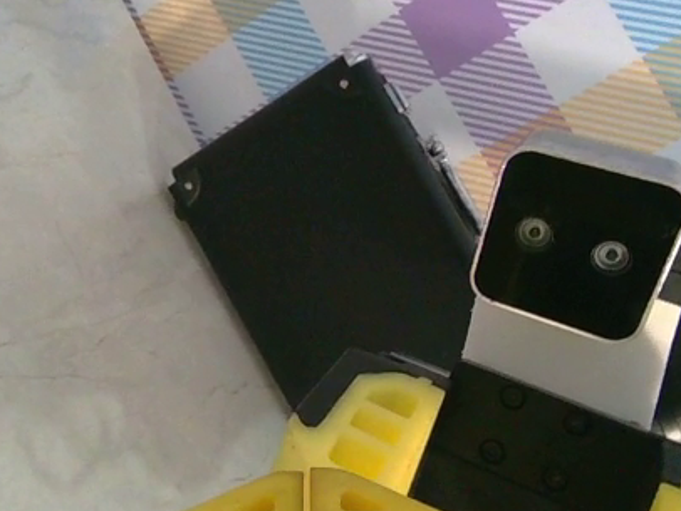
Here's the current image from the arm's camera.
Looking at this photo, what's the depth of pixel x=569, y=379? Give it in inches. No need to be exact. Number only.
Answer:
7
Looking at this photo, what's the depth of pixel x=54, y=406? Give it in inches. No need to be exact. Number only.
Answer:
14
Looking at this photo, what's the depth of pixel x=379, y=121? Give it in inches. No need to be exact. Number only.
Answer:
20
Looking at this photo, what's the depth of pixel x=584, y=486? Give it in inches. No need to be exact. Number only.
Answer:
6
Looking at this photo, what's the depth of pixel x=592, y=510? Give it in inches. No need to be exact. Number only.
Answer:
6
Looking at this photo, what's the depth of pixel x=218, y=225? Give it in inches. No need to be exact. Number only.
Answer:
22
